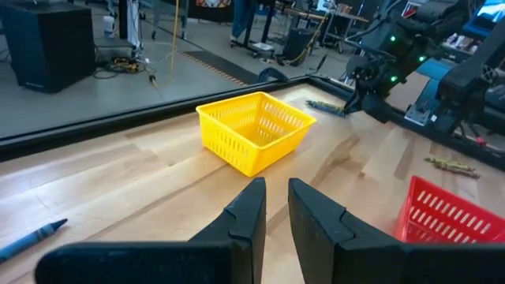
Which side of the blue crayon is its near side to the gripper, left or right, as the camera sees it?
Right.
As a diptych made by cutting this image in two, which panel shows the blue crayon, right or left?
Left.
